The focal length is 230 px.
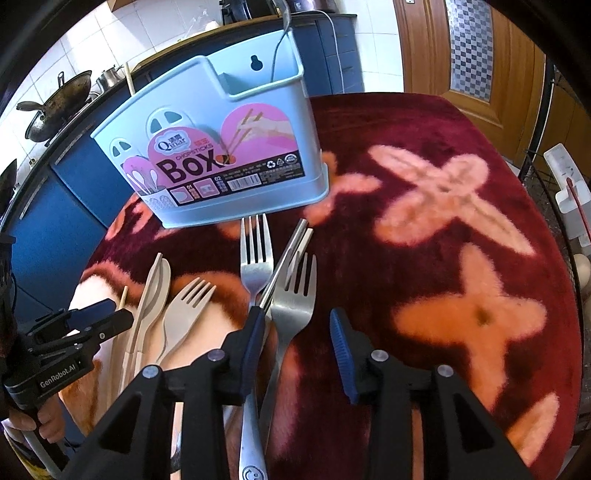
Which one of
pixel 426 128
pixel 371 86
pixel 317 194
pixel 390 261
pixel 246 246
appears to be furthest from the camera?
pixel 371 86

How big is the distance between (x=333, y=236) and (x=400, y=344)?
0.087 meters

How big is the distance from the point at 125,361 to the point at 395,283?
0.201m

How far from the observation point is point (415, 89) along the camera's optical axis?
94.4 cm

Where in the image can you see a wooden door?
[480, 55]

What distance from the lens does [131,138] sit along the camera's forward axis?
125 mm

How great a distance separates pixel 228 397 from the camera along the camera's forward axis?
6.6 cm

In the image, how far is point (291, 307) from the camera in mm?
126

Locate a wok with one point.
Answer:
[55,107]

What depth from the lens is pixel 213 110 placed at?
0.115 m

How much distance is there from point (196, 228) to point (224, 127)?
109mm

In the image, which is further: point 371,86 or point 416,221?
point 371,86

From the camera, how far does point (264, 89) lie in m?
0.108

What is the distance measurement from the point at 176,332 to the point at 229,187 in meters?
0.118

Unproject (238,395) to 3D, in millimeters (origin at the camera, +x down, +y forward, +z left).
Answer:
(48, 66, 20)

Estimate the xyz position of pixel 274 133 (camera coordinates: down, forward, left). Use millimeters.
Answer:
(-82, 135, 15)

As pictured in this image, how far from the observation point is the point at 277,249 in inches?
6.39

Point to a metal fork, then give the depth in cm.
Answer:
(292,295), 13.0 cm

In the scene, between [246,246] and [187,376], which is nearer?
[187,376]

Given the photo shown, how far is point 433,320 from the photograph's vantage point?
104mm
